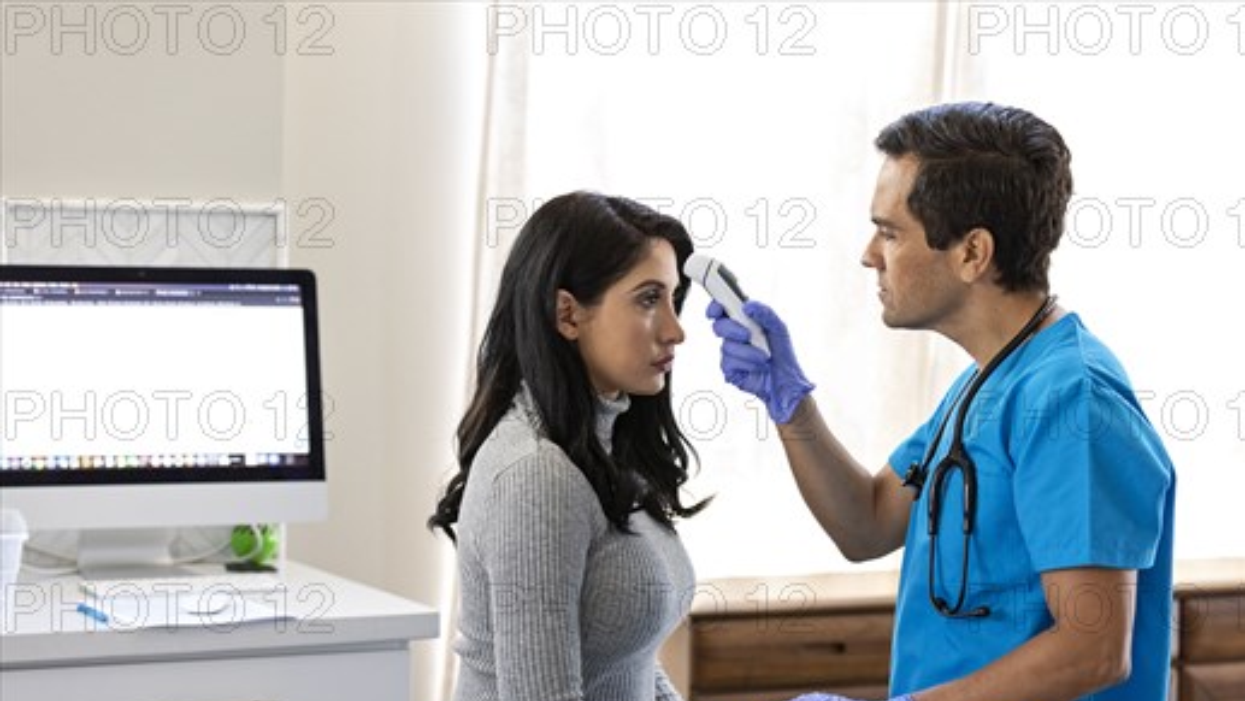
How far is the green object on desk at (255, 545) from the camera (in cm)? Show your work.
Opposite edges: (228, 546), (281, 545)
Real size ≈ 8.9 cm
Apparent size = √((281 - 228)² + (546 - 545)²) = 53 px
Focal length ≈ 2140 px
Depth = focal length · real size / apparent size = 2140 · 8.9 / 53 = 359.4 cm
